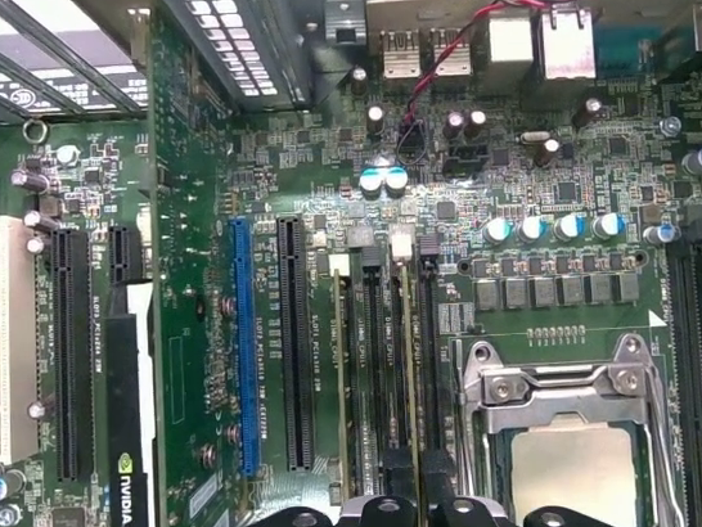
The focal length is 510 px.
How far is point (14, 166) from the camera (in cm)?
19.1
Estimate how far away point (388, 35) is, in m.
0.17
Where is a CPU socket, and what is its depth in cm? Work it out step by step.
Location: (571, 454)
Opposite edges: (458, 452), (668, 441)
Apparent size = √((668 − 458)² + (452 − 441)²) = 210 px
Physical size ≈ 7.6 cm
Depth = focal length × physical size / apparent size = 510 × 7.6 / 210 = 18.5 cm
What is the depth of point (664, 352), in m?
0.19
